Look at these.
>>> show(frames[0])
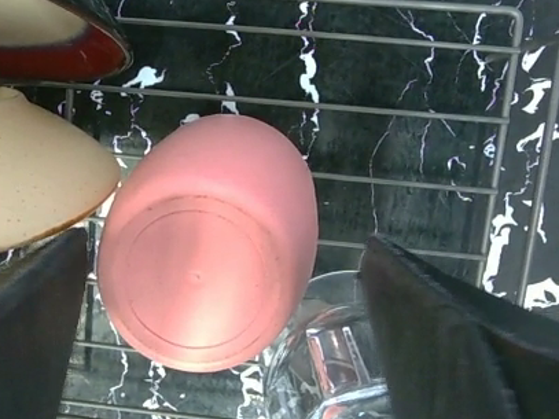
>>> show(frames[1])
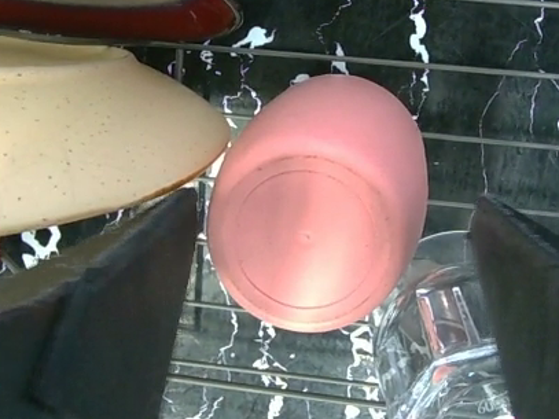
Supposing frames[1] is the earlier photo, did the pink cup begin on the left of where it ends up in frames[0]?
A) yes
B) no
B

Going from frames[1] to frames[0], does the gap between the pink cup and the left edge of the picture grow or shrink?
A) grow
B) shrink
B

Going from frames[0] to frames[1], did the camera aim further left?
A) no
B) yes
B

